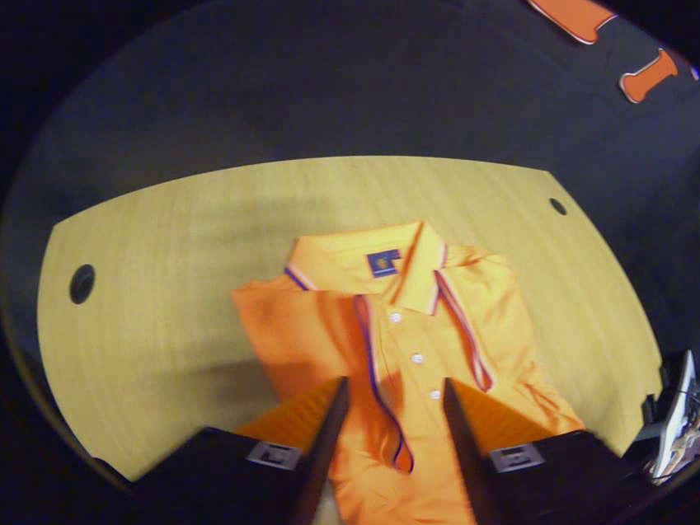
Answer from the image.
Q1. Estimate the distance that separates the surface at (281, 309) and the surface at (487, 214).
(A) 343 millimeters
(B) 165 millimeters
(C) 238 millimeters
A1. A

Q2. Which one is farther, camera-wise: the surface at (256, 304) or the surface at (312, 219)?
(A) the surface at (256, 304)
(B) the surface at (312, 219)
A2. B

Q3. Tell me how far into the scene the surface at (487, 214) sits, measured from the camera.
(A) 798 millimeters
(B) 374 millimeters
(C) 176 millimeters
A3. B

